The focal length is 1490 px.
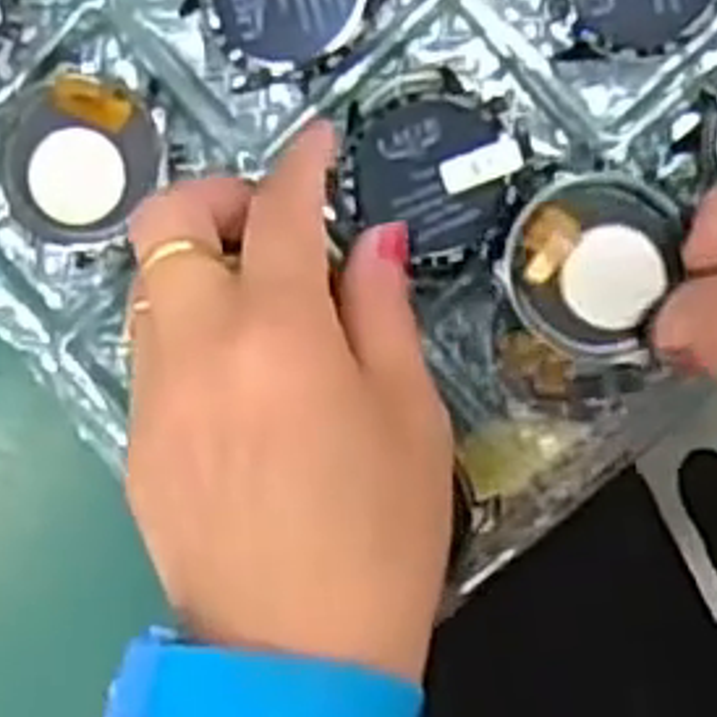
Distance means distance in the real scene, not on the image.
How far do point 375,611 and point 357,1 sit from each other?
0.160 metres

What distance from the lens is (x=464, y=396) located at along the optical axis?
1.301 feet

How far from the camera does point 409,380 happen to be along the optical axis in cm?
33.3

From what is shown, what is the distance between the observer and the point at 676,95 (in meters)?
0.381

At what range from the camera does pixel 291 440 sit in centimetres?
30.8

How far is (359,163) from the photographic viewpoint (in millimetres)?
381

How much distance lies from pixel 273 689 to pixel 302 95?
0.156 meters

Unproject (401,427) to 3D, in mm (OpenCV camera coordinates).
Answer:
(9, 15, 319)

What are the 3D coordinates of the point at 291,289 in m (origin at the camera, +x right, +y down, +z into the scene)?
(-0.015, -0.015, 0.327)

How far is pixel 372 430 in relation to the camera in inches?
12.22

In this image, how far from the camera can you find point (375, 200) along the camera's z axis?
1.247 feet

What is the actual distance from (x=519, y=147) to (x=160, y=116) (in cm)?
9.3

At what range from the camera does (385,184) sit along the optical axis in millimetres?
378

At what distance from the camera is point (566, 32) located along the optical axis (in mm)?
381

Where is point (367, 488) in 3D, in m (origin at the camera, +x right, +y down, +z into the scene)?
(0.002, 0.026, 0.308)

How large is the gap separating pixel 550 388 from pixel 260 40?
0.120 m
